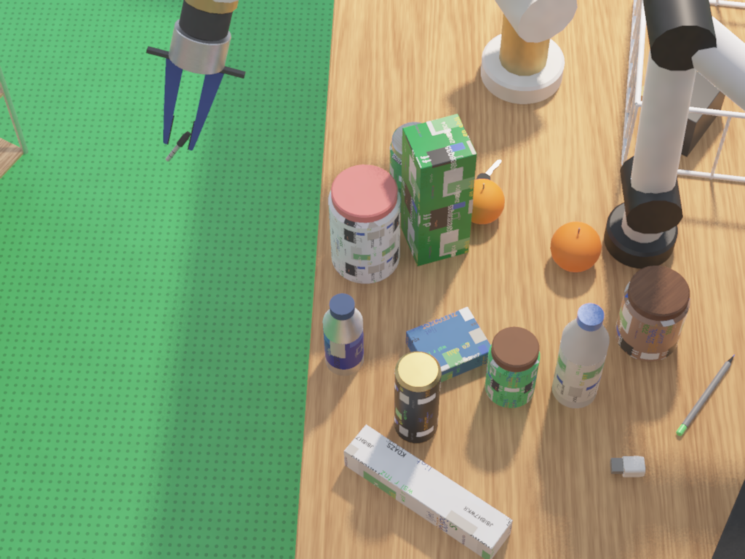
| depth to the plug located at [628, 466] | 5.4 ft |
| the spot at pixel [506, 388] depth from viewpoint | 5.5 ft |
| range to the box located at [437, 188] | 5.6 ft |
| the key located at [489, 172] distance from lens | 6.3 ft |
